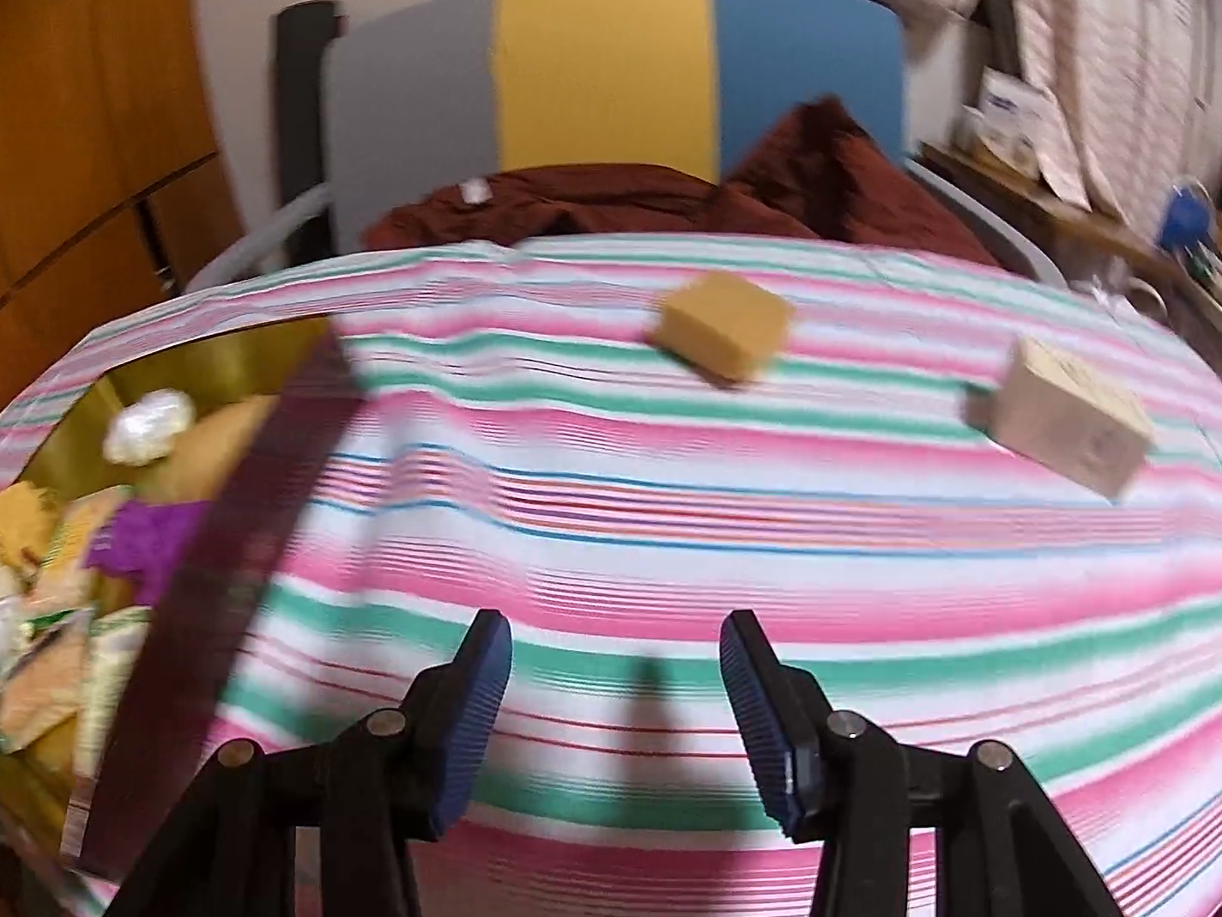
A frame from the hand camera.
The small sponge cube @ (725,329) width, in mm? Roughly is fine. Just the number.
68
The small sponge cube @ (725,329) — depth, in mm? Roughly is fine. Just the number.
250
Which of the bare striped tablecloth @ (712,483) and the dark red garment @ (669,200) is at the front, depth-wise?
bare striped tablecloth
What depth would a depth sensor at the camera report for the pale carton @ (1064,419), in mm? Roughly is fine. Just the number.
201
